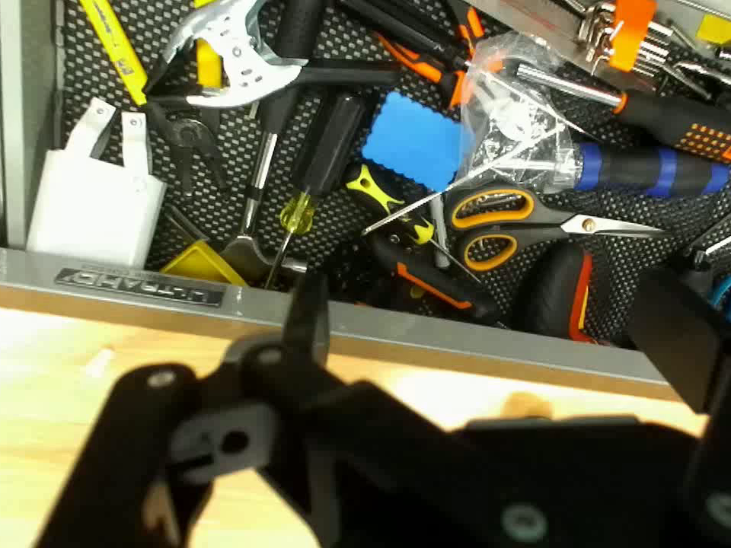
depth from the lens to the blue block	0.401 m
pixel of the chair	not visible
